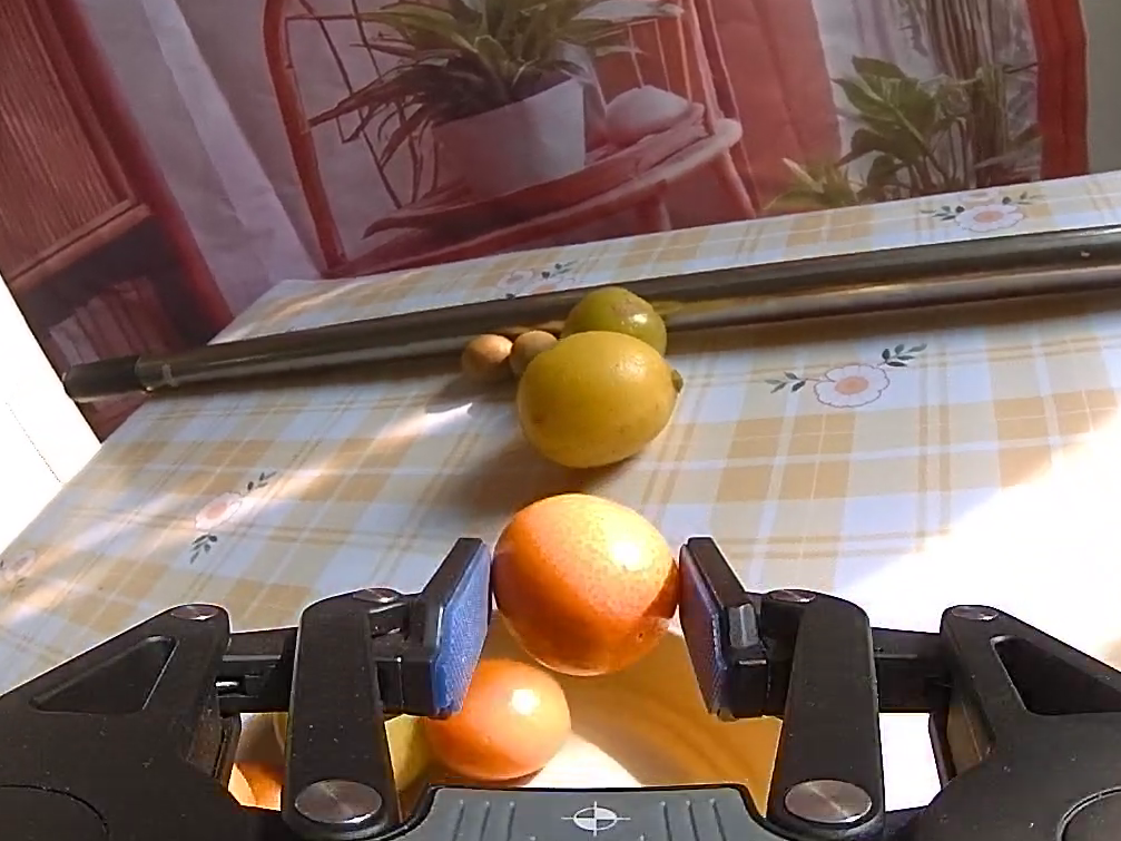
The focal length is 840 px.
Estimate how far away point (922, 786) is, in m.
0.168
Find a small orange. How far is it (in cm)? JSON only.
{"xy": [582, 571], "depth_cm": 12.6}
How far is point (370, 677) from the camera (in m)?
0.076
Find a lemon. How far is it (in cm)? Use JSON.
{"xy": [596, 395], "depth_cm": 31.6}
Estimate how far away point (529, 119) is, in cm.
74.4
